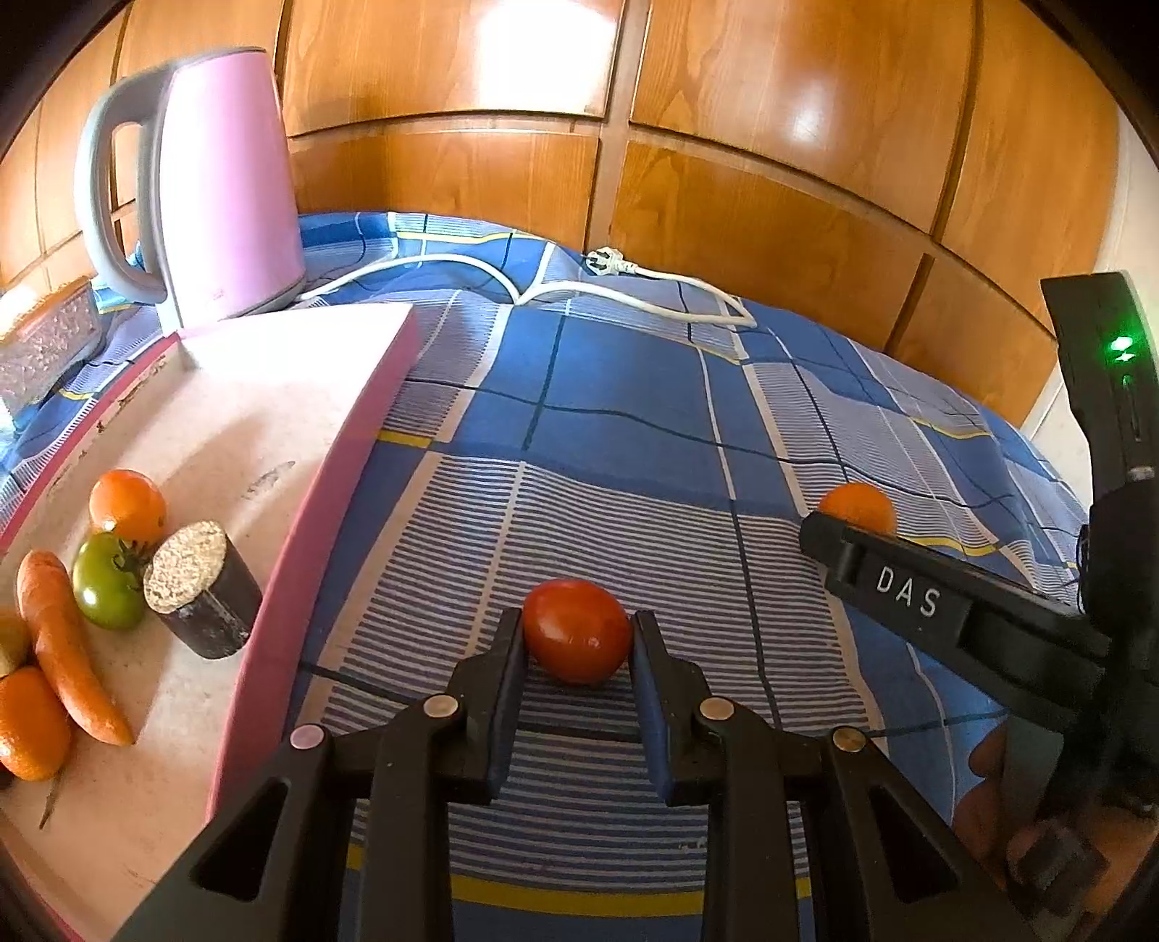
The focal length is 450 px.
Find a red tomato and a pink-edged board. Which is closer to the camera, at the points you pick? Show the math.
Red tomato: pixel (578, 642), depth ≈ 10.4 cm
Pink-edged board: pixel (218, 406), depth ≈ 18.0 cm
Comparison: 10.4 < 18.0
Closer to the camera: red tomato
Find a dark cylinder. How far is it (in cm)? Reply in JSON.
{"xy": [203, 602], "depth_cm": 8.5}
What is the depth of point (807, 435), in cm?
24.0
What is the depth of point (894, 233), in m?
0.33
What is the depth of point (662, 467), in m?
0.20
